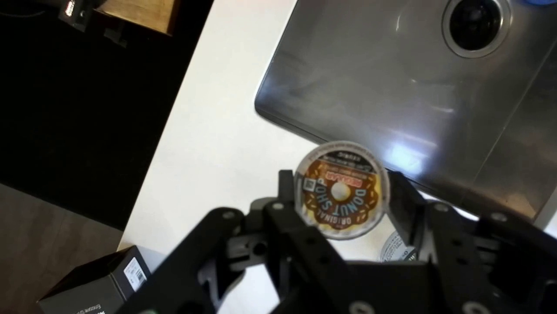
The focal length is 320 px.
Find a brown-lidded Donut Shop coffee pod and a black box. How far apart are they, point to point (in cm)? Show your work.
Brown-lidded Donut Shop coffee pod: pixel (341, 179), depth ~ 15.8 cm
Black box: pixel (93, 290), depth ~ 33.6 cm
Gap in the image plane ~ 26.0 cm
Depth gap = 33.6 - 15.8 = 17.8 cm
Straight-line distance = sqrt(gap in the image plane**2 + depth gap**2) = sqrt(26.0**2 + 17.8**2) = 31.5 cm
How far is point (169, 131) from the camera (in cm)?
37.2
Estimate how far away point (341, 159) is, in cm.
15.9
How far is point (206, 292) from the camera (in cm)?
9.2
